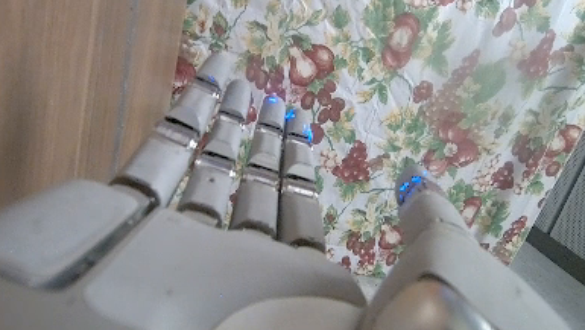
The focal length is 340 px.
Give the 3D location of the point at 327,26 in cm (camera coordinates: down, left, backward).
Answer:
(-22.9, -6.4, -59.7)

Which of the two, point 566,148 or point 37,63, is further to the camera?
point 566,148

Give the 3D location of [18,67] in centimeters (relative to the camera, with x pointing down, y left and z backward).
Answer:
(-4.8, 14.6, -18.5)

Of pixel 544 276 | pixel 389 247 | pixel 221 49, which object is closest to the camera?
pixel 221 49

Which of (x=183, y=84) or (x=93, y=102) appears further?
(x=183, y=84)

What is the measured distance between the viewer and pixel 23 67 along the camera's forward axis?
0.188m

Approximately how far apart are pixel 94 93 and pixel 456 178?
0.701m

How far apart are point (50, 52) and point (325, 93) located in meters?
0.485

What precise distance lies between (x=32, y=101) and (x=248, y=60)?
1.416 feet

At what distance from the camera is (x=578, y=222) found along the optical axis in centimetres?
132.3

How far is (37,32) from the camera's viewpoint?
0.191 metres

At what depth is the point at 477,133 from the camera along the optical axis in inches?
27.75

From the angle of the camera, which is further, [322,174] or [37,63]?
[322,174]

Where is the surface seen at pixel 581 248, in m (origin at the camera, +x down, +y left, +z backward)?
(0.299, -1.124, -1.302)

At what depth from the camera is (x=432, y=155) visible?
71.5cm

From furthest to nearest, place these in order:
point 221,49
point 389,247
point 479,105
point 389,247 → point 479,105 → point 221,49

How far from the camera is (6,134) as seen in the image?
0.617 feet

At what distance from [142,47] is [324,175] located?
42.7 cm

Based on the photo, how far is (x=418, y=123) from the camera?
0.685 meters

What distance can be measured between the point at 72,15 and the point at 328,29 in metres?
0.451

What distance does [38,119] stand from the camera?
0.216 metres

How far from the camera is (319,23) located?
0.595m

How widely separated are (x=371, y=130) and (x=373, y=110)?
38mm
